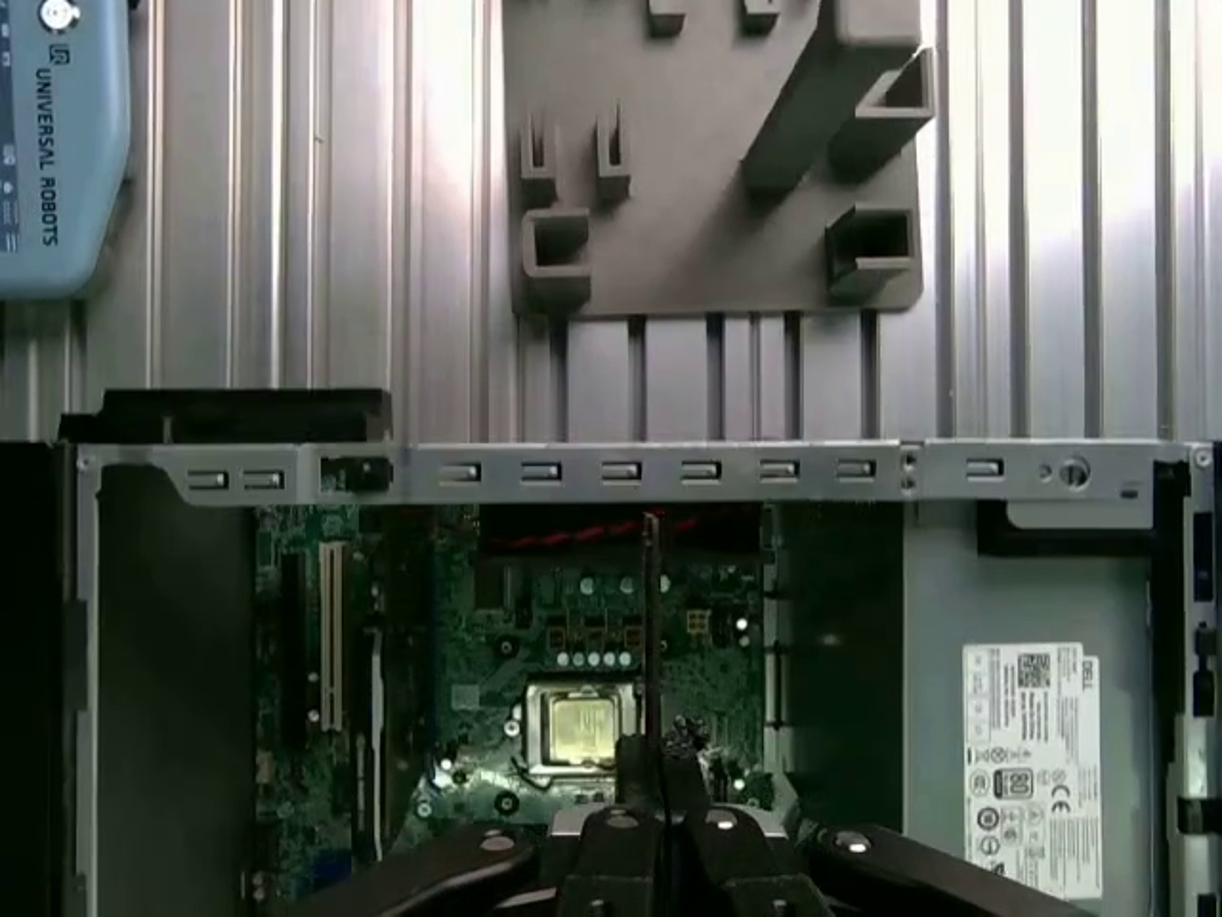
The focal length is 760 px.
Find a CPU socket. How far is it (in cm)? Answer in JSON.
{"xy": [579, 721], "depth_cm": 35.8}
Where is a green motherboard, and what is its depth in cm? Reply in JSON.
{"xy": [447, 686], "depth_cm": 36.2}
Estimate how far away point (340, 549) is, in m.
0.346
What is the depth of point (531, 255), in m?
0.338
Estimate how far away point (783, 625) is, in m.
0.365
